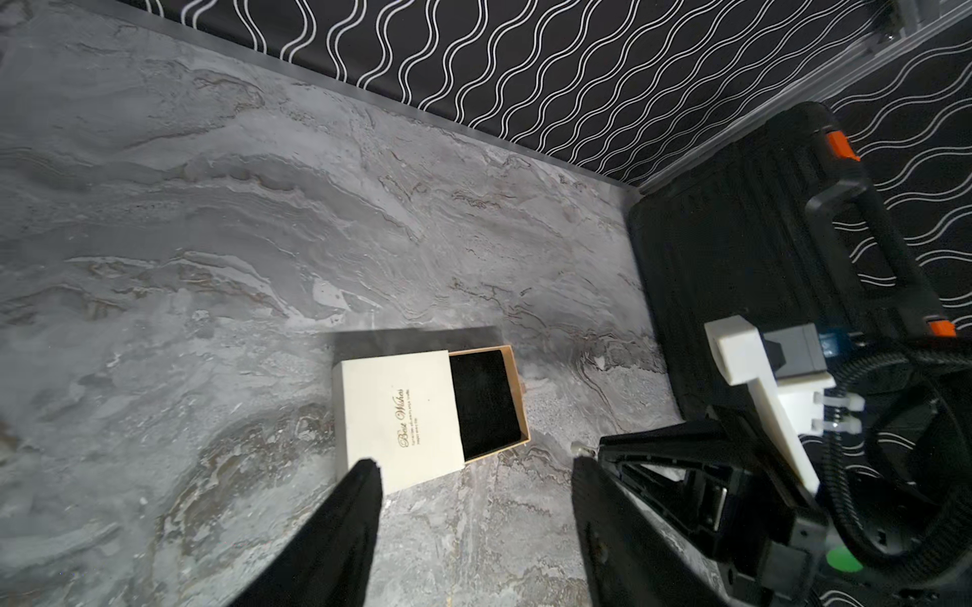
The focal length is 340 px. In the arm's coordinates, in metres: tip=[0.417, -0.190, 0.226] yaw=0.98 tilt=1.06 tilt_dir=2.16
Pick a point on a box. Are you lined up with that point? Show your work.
Box: at (427, 409)
Where the gripper would land if lowered vertically: (319, 473)
Offset right in the image ≈ 0.066 m
Offset up in the image ≈ 0.043 m
Image right, in the arm's axes = (cos(yaw), sin(yaw)) = (cos(0.98), sin(0.98)) = (0.557, 0.830)
Image up, in the arm's axes = (-sin(yaw), cos(yaw)) = (-0.830, 0.557)
Move = offset right × image right + offset up × image up = 0.066 × (0.557, 0.830) + 0.043 × (-0.830, 0.557) = (0.001, 0.079) m
Target = tip + move = (0.417, -0.190) + (0.001, 0.079) = (0.418, -0.111) m
Distance to move = √(0.001² + 0.079²) = 0.079 m
Lined up (within 0.02 m)? 0.079 ≥ 0.02, so no
